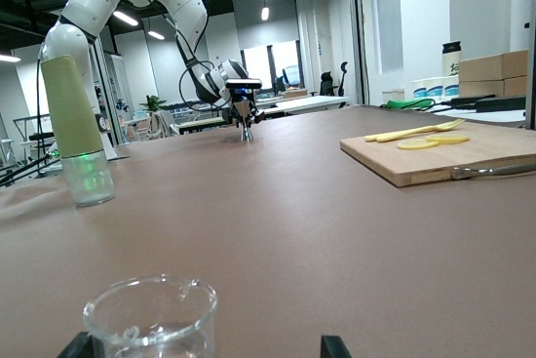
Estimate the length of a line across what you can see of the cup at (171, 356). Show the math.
Real span ≈ 4.7 cm
Edges: (95, 356), (213, 356)
Apparent span = 213 − 95 = 118 px
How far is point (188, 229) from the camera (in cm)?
41.4
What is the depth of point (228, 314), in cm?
23.8
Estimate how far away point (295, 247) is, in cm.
32.3
